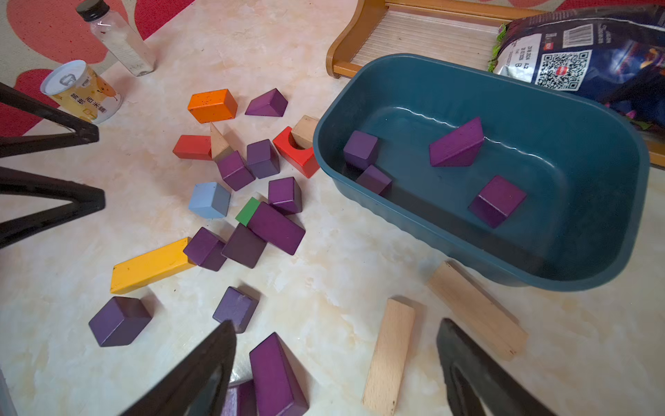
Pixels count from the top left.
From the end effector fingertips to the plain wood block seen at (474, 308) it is 0.153 m.
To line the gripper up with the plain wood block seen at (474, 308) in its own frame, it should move 0.114 m right and 0.072 m down.
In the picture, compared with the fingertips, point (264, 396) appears lower.
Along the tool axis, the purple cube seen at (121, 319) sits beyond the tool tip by 0.086 m.
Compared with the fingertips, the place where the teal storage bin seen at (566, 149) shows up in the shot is higher.
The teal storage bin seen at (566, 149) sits 0.272 m from the gripper's fingertips.
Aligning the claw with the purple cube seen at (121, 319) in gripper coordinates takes 0.203 m left and 0.106 m down.
